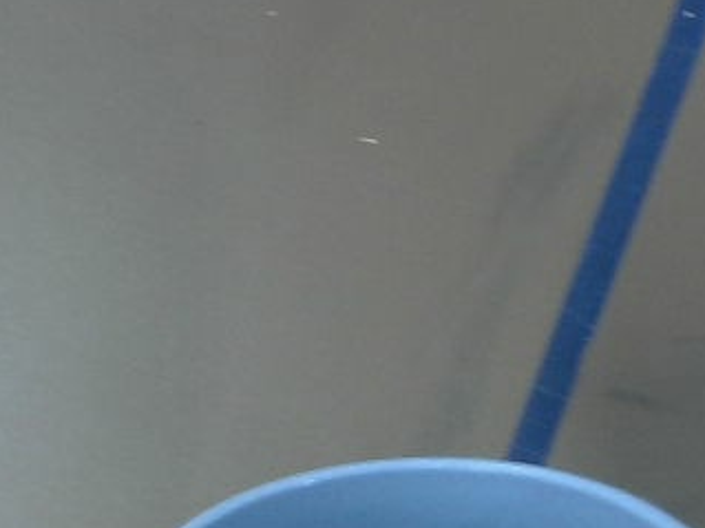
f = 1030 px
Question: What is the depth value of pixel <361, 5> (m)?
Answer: 0.262 m

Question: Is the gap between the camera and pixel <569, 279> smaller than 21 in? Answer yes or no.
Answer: yes

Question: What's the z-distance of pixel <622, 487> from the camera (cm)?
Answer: 26.6 cm

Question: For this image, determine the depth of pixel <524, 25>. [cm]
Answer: 26.1 cm

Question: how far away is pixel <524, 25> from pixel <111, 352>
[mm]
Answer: 136 mm

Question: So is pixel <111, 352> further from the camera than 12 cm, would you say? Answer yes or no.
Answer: yes

